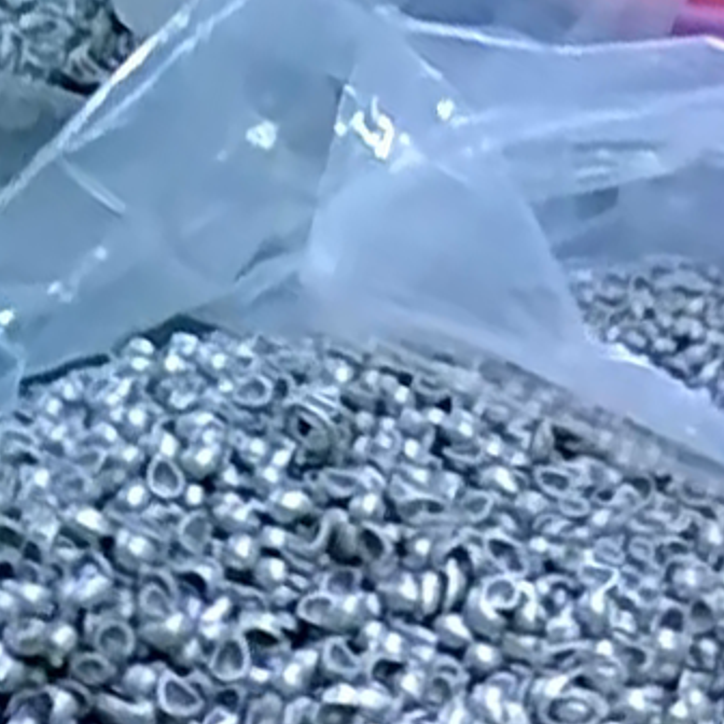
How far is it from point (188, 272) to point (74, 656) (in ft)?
0.693

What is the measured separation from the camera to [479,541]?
42.4 cm

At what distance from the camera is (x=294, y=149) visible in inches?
25.80

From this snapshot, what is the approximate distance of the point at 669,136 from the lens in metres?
0.508

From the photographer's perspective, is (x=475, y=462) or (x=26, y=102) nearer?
(x=475, y=462)

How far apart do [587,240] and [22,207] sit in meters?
0.193

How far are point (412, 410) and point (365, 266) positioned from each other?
5.3 centimetres

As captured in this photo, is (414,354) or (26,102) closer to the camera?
(414,354)

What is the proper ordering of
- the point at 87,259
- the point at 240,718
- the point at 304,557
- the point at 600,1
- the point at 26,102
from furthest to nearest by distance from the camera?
1. the point at 26,102
2. the point at 600,1
3. the point at 87,259
4. the point at 304,557
5. the point at 240,718

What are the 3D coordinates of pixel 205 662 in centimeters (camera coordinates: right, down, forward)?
(-3.9, 7.5, 38.8)

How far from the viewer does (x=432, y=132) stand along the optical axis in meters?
0.450

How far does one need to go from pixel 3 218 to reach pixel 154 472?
0.136 meters

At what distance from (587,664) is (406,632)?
0.048 metres

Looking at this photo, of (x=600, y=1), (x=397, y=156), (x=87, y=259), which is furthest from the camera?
(x=600, y=1)

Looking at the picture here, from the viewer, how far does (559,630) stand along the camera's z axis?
40.7 cm

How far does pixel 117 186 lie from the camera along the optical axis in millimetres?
530

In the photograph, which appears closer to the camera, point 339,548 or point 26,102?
point 339,548

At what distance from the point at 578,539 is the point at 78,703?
14.3 centimetres

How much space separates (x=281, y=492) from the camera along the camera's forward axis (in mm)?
431

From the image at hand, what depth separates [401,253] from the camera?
0.489m

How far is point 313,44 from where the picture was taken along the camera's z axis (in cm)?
60.8

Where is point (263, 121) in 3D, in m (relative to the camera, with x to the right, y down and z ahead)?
(-0.040, -0.100, 0.656)

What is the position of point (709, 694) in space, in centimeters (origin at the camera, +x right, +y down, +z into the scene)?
(9.3, 8.9, 40.8)
